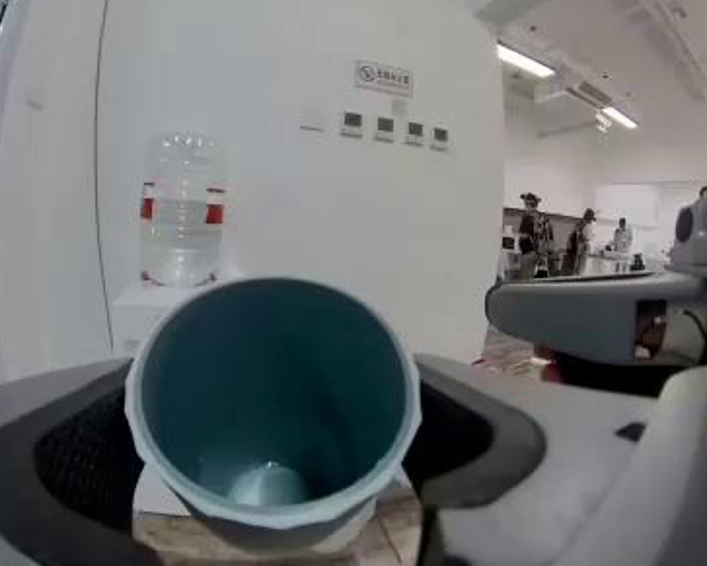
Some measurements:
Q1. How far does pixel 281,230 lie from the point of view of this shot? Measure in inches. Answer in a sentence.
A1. Seen from the camera, pixel 281,230 lies at a depth of 40 inches.

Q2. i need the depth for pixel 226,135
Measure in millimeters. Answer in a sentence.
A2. In camera coordinates, pixel 226,135 has a depth of 842 millimeters.

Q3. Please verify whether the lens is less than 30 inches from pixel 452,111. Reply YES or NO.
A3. NO

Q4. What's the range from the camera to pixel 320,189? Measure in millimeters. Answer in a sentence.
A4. Pixel 320,189 sits 1030 millimeters from the camera.

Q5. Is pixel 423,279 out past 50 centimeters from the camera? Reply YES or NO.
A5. YES

